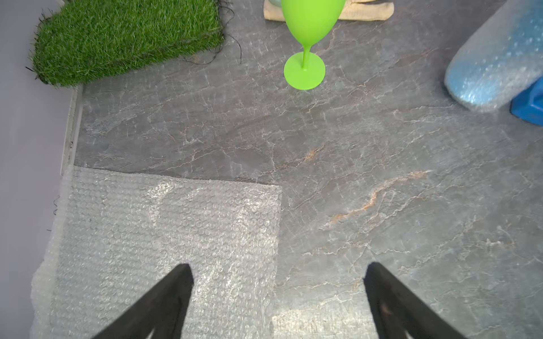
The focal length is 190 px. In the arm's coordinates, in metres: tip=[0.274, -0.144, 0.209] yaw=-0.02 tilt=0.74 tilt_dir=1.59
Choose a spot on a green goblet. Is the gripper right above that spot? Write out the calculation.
Green goblet: at (312, 17)
Spot straight below the gripper: (277, 240)
Error right in the picture ~ 0.042 m
Error up in the picture ~ 0.235 m
Picture right, in the arm's axes = (cos(yaw), sin(yaw)) = (cos(-0.02), sin(-0.02)) = (1.000, -0.020)
Picture up, in the arm's axes = (-sin(yaw), cos(yaw)) = (0.020, 1.000)
Move = error right * picture right + error up * picture up = 0.042 * (1.000, -0.020) + 0.235 * (0.020, 1.000) = (0.047, 0.234) m
New position = tip + move = (0.274, -0.144) + (0.047, 0.234) = (0.321, 0.090) m
Length of the move = sqrt(0.047**2 + 0.234**2) = 0.239 m
Lined up (within 0.02 m)? 0.239 >= 0.02, so no
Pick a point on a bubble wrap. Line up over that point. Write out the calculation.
Bubble wrap: at (134, 224)
Spot straight below the gripper: (277, 240)
Error right in the picture ~ -0.231 m
Error up in the picture ~ 0.023 m
Picture right, in the arm's axes = (cos(yaw), sin(yaw)) = (cos(-0.02), sin(-0.02)) = (1.000, -0.020)
Picture up, in the arm's axes = (-sin(yaw), cos(yaw)) = (0.020, 1.000)
Move = error right * picture right + error up * picture up = -0.231 * (1.000, -0.020) + 0.023 * (0.020, 1.000) = (-0.231, 0.028) m
New position = tip + move = (0.274, -0.144) + (-0.231, 0.028) = (0.043, -0.116) m
Length of the move = sqrt((-0.231)**2 + 0.028**2) = 0.233 m
Lined up already (within 0.02 m)? 0.233 >= 0.02, so no
